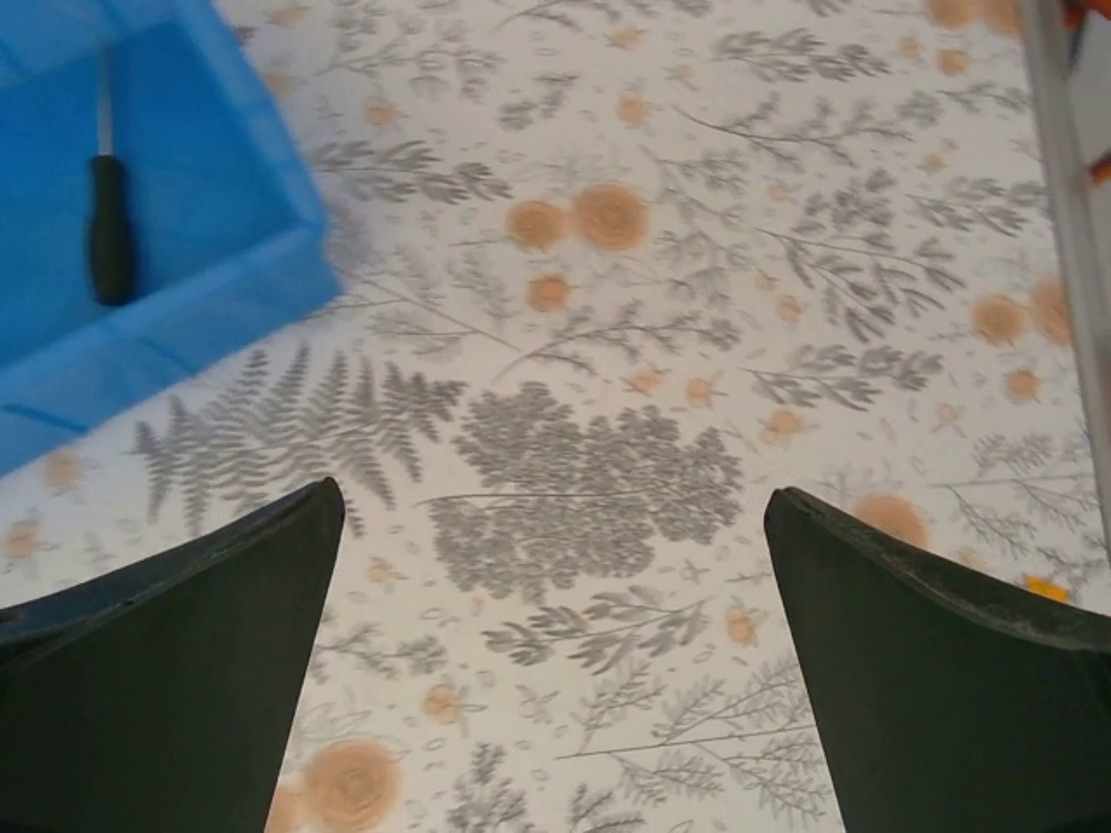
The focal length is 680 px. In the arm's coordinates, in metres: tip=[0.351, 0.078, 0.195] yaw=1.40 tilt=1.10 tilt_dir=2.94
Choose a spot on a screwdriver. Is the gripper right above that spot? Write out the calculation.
Screwdriver: pixel (110, 228)
Where the gripper would land: (531, 540)
Offset right in the image ~ -0.204 m
Offset up in the image ~ 0.142 m
Image right, in the arm's axes = (cos(yaw), sin(yaw)) = (cos(1.40), sin(1.40)) = (0.170, 0.985)
Image up, in the arm's axes = (-sin(yaw), cos(yaw)) = (-0.985, 0.170)
Move = offset right * image right + offset up * image up = -0.204 * (0.170, 0.985) + 0.142 * (-0.985, 0.170) = (-0.175, -0.177) m
Goal = tip + move = (0.351, 0.078) + (-0.175, -0.177) = (0.176, -0.099) m
Length of the move = sqrt((-0.175)**2 + (-0.177)**2) = 0.249 m
Lined up (within 0.02 m)? 0.249 >= 0.02, so no
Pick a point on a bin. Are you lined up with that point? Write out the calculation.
Bin: pixel (210, 287)
Where the gripper would land: (531, 540)
Offset right in the image ~ -0.125 m
Offset up in the image ~ 0.089 m
Image right, in the arm's axes = (cos(yaw), sin(yaw)) = (cos(1.40), sin(1.40)) = (0.170, 0.985)
Image up, in the arm's axes = (-sin(yaw), cos(yaw)) = (-0.985, 0.170)
Move = offset right * image right + offset up * image up = -0.125 * (0.170, 0.985) + 0.089 * (-0.985, 0.170) = (-0.109, -0.108) m
Goal = tip + move = (0.351, 0.078) + (-0.109, -0.108) = (0.242, -0.030) m
Length of the move = sqrt((-0.109)**2 + (-0.108)**2) = 0.153 m
Lined up (within 0.02 m)? 0.153 >= 0.02, so no
